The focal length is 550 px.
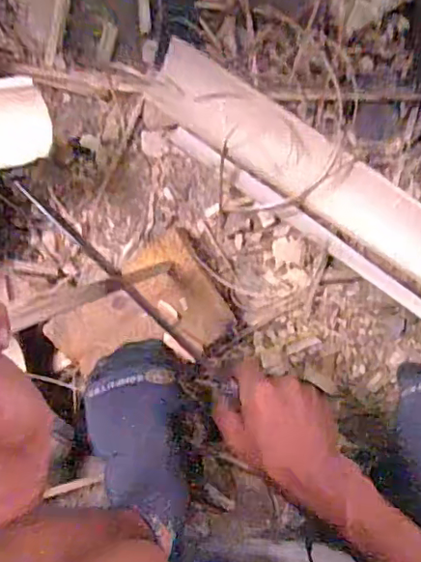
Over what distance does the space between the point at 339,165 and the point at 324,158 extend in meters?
0.015

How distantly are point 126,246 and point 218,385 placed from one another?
0.171 metres

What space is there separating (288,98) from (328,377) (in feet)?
0.937

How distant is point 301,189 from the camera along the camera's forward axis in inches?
21.72

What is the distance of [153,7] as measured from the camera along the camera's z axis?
58.5 centimetres

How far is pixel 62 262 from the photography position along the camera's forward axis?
1.928ft

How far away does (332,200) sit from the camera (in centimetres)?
55.4

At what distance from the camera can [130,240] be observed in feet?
1.929

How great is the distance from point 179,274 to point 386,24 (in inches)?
11.97

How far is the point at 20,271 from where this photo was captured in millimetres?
582

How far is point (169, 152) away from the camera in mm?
586

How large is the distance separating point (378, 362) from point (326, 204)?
181mm

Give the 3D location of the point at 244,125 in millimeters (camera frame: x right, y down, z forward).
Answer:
(34, -143, 560)

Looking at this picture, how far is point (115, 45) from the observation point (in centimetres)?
58.2

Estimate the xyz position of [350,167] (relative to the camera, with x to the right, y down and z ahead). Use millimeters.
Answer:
(135, -104, 542)

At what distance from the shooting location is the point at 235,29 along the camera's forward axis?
580 mm

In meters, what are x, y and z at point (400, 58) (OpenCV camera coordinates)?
(0.184, -0.208, 0.564)

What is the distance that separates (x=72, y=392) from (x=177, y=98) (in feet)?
1.014
